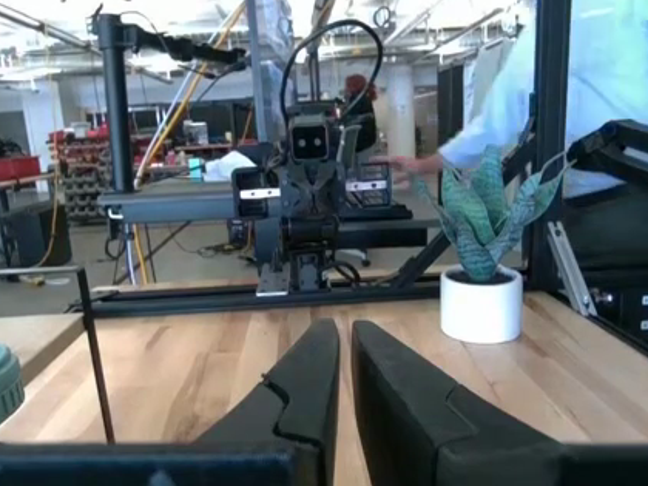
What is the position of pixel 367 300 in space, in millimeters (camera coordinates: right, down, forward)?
(65, 87, 762)

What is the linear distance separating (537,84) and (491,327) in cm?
37.3

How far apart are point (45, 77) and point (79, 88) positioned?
29.5cm

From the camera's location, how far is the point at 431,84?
4594 mm

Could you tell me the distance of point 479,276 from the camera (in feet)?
2.060

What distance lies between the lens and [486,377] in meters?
0.525

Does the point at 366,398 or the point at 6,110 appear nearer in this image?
the point at 366,398

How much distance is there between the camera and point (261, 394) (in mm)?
70

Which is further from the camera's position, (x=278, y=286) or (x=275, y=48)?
(x=275, y=48)

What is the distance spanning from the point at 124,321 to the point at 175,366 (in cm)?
17.1

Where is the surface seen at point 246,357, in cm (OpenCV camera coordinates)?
(-9.4, 13.6, 59.0)

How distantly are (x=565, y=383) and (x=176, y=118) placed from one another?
114.2cm

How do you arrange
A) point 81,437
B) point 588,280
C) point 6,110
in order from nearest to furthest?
point 81,437 < point 588,280 < point 6,110

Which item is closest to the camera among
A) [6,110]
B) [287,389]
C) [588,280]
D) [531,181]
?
[287,389]

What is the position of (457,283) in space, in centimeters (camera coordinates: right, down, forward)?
(16.2, 4.9, 61.8)

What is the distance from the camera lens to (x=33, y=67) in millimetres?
4138

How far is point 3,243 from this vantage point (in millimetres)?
3194

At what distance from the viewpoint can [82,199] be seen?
12.198 feet

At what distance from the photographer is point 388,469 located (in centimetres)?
7.5

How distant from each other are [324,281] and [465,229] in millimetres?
260

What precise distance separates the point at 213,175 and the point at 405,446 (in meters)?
1.211

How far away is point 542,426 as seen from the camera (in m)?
0.437

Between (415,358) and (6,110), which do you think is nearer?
(415,358)
